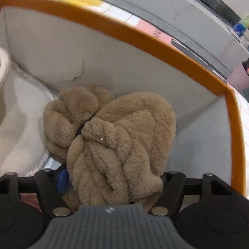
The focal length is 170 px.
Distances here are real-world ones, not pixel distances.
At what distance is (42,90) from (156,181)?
0.533 feet

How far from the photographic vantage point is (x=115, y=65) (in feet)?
0.46

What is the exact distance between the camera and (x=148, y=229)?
0.163 ft

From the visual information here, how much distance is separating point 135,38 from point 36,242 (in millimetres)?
135

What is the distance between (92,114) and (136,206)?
7.7 cm

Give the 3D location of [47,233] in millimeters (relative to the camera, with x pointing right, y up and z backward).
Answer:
(-26, -38, -44)

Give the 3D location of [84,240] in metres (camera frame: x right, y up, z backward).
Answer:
(-0.012, -0.038, -0.044)

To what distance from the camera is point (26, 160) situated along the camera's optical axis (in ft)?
0.47

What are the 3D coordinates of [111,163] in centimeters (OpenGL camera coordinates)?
(-0.8, -2.3, -9.7)

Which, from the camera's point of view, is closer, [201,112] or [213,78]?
[213,78]

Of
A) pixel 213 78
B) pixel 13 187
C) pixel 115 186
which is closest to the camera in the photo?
pixel 13 187

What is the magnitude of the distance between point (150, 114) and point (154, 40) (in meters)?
0.06

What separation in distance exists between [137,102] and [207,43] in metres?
1.55

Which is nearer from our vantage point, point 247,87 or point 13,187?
point 13,187

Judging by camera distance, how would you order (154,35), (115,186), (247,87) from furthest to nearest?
1. (247,87)
2. (154,35)
3. (115,186)

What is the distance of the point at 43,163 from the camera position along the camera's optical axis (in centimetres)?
15.3

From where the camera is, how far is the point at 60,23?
11.4 centimetres

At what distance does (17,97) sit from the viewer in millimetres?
160

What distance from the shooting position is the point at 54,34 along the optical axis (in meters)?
0.12

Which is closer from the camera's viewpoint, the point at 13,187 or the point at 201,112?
the point at 13,187

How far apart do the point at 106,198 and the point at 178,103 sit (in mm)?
110

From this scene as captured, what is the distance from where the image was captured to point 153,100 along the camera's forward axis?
0.11m

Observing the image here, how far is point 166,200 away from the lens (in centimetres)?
6.7
